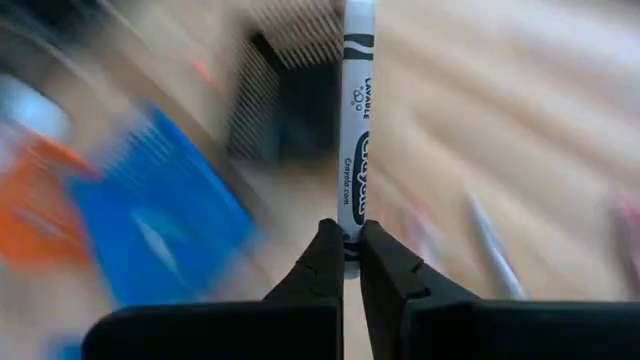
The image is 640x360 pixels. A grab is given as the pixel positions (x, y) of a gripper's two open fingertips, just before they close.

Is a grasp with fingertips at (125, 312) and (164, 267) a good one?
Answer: No

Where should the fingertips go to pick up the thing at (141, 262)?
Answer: [[176, 162], [206, 116]]

